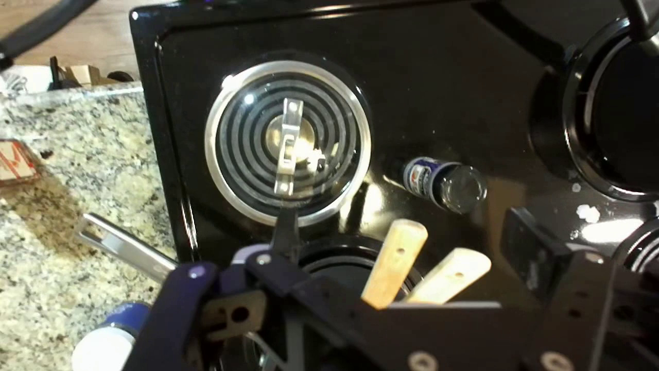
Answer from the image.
### Work out how far the tabletop near x=437, y=77 is from the camera's viewpoint. Roughly is fine.
approx. 0.43 meters

### Can you tell me whether point x=25, y=62 or point x=489, y=63 is closer to the camera?
point x=489, y=63

### Along the viewing direction, how far away is point x=51, y=140? Roughly is fine.
approx. 0.44 meters

### What's the distance from my viewpoint to point x=418, y=211? Roughly is fine.
approx. 0.45 meters

### What's the z-distance of point x=430, y=32 from the camera? Roughly is fine.
approx. 0.42 meters

